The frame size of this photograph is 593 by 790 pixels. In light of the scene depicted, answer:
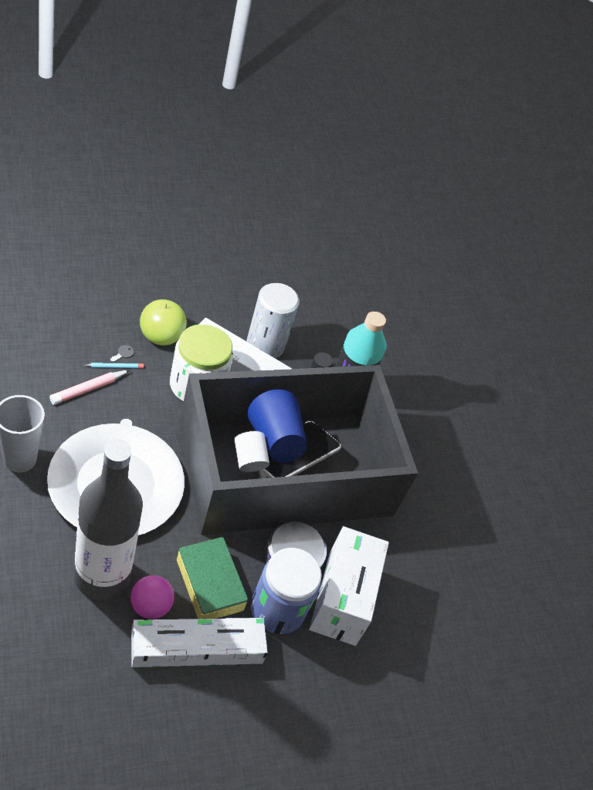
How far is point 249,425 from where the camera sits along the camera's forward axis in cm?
150.9

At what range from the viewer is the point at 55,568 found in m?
1.29

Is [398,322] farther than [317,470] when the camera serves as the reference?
Yes

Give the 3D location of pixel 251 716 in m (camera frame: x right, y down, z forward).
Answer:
(-0.058, 0.412, 1.229)

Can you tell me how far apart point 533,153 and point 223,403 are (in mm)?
1092

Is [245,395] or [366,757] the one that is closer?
[366,757]

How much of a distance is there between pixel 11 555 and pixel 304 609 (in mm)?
401

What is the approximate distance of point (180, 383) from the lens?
148.3cm

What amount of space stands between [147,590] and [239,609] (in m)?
0.14

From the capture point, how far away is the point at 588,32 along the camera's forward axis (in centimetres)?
255.0

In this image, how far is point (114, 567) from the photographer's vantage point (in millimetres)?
1215

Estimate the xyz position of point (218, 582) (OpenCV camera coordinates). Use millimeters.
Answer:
(-105, 253, 1298)

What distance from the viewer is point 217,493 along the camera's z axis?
50.84 inches

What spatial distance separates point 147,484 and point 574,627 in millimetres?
661

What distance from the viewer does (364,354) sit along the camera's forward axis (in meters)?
1.48

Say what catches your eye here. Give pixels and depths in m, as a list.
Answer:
- box (198, 642): 1.237 m
- cylinder (252, 451): 1.363 m

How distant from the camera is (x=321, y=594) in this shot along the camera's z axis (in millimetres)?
1314

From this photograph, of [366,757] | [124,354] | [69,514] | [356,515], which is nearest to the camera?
[366,757]
